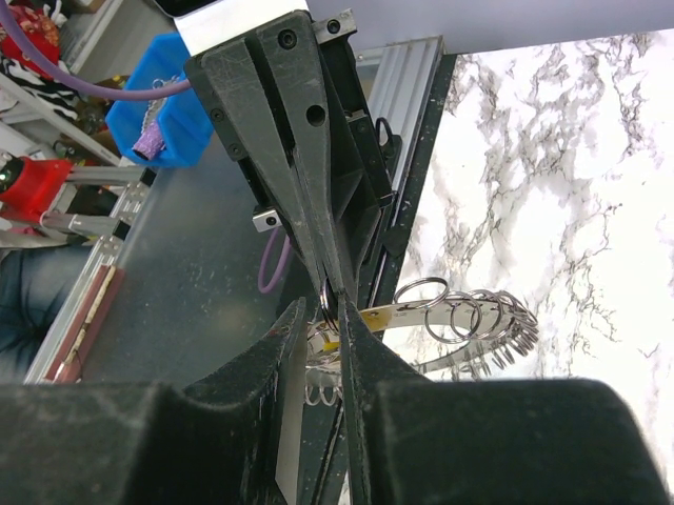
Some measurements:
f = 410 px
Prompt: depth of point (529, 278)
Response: Maybe 44 cm.

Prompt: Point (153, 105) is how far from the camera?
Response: Looks like 77 cm.

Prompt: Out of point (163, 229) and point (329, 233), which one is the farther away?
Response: Point (163, 229), I'd say.

